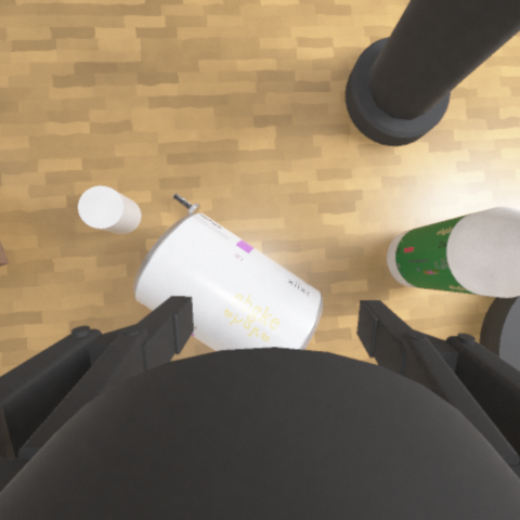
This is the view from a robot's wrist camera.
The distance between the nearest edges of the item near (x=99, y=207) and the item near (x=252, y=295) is 4.4 cm.
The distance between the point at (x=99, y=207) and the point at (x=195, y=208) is 6.6 cm.
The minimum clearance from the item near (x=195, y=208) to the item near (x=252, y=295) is 1.4 cm.
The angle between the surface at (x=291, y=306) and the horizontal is 30 deg.
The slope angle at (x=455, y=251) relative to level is 90 deg.
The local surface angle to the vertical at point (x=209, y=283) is 85 deg.
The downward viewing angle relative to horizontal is 88 deg.
